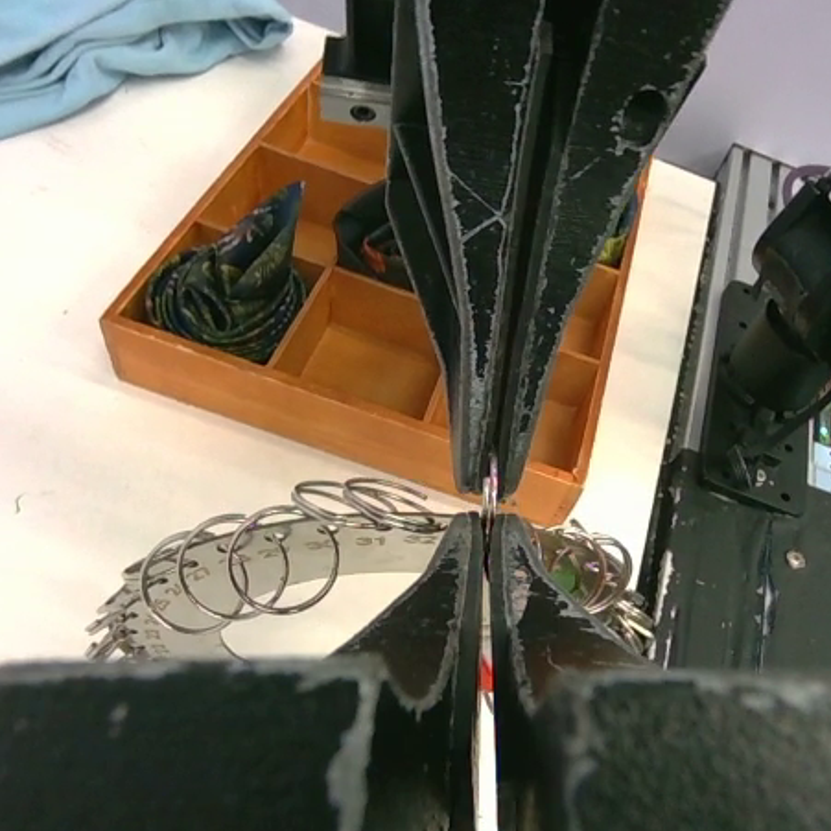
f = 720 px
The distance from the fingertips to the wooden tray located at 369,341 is 31.3 centimetres.
